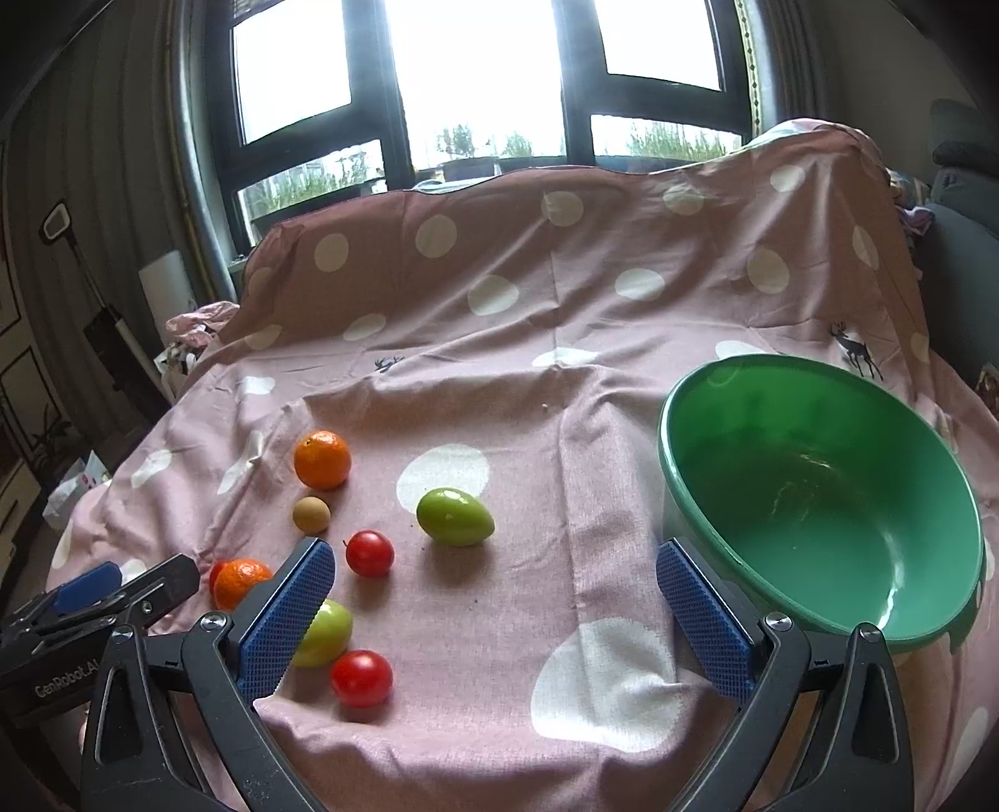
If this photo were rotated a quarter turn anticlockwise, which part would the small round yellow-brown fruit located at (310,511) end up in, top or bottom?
Bottom

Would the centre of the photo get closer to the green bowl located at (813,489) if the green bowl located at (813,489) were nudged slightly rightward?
No

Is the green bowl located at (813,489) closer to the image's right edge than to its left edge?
Yes

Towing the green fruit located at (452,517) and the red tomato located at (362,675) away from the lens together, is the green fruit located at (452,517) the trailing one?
No

